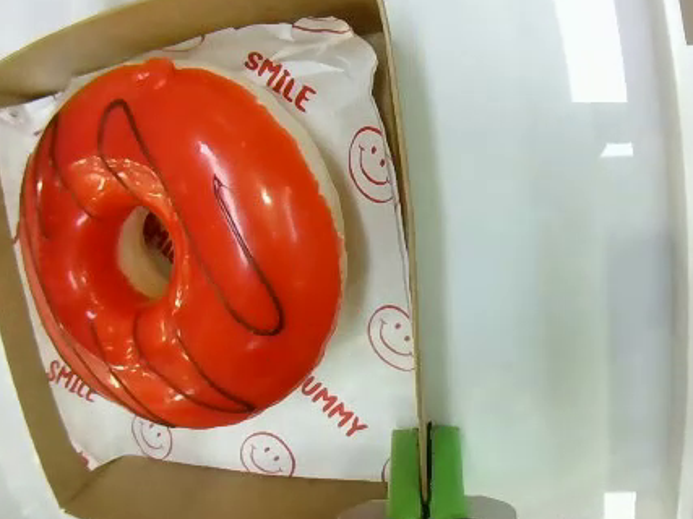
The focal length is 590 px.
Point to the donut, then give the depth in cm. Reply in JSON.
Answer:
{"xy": [180, 286], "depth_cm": 11.8}

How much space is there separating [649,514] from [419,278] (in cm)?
9.3

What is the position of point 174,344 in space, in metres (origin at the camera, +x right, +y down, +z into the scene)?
(-0.037, 0.018, 0.122)

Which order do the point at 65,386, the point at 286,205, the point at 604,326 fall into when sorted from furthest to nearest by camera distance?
1. the point at 65,386
2. the point at 604,326
3. the point at 286,205

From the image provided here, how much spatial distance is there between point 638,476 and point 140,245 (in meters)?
0.14

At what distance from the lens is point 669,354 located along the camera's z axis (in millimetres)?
125

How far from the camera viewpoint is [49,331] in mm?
135

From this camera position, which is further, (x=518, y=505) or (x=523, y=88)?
(x=518, y=505)

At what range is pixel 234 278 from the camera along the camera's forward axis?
0.11 m

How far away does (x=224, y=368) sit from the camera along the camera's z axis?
0.12 m

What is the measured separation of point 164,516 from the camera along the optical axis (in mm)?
160

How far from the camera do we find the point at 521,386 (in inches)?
5.61

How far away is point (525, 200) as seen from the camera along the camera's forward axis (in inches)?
5.22

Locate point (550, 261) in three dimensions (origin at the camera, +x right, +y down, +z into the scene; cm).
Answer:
(4.8, 0.0, 13.4)

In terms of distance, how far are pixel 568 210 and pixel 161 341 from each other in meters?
0.10

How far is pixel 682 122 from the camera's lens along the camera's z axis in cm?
9.8

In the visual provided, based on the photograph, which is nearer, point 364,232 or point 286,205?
point 286,205

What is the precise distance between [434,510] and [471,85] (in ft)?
0.31
